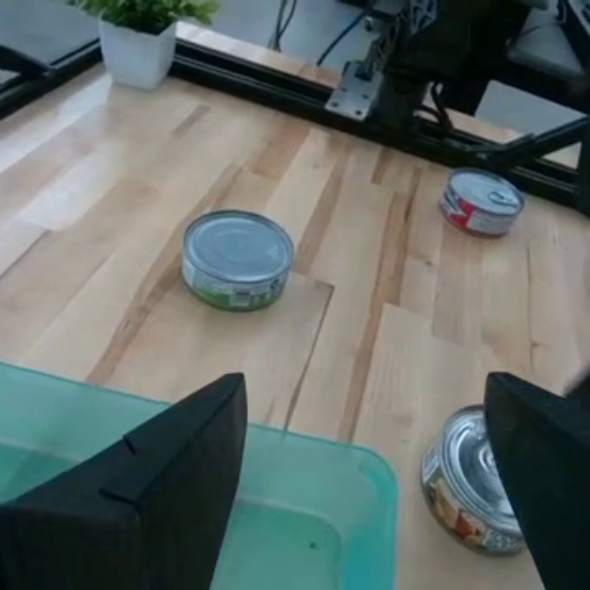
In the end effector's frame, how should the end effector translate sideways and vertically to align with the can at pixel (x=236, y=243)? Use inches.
left: 3.1 in, down: 1.7 in
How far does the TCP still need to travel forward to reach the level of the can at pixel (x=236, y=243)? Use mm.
305 mm
